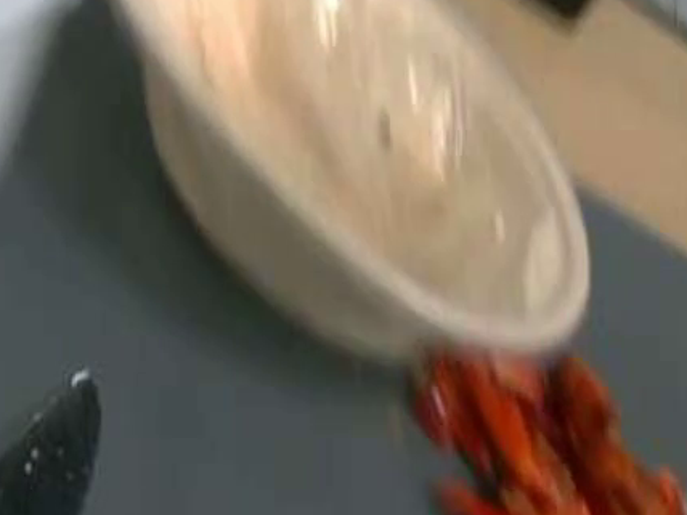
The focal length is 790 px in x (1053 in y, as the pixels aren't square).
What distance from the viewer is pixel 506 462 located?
31.9 cm

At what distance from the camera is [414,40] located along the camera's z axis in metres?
0.360

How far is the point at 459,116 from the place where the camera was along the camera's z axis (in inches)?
13.87

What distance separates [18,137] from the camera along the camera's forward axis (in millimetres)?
311

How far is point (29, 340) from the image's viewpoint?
0.887 feet

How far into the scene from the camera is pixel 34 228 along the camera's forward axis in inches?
11.57
